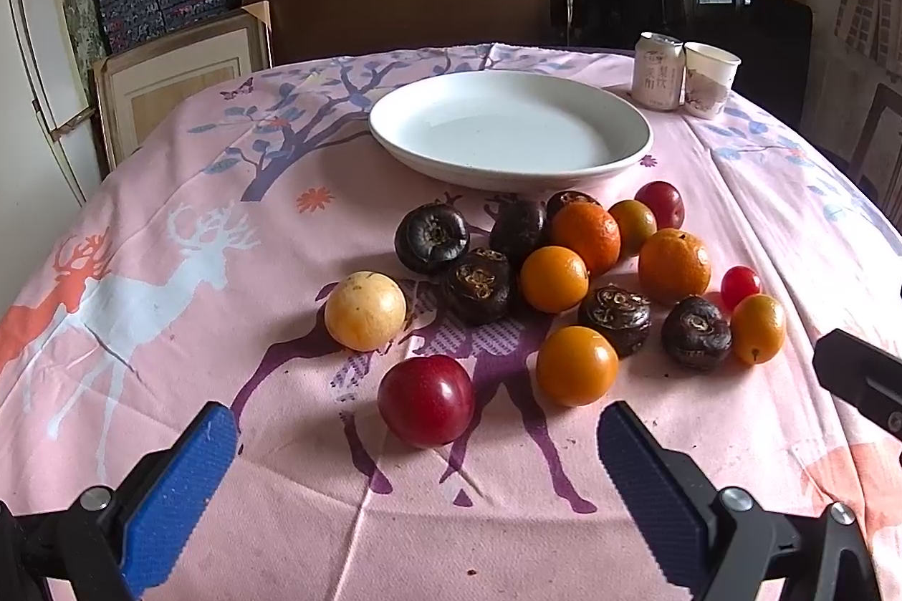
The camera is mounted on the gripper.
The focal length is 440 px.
Operator: teleop here, will the yellow round fruit at pixel x=364, y=311 fit between the pads at 2.7 inches open? (Y/N)
Robot: Y.
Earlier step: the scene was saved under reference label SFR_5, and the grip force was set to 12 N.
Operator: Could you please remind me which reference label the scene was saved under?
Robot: The scene was saved under the reference label SFR_5.
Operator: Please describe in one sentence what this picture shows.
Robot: An open gripper with blue pads faces a table with a pink patterned cloth, on which there are various round fruits, some dark brown roundish items, a white dish, a can and a cup.
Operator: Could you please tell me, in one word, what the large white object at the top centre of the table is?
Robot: Plate
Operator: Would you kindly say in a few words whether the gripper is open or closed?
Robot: It is open.
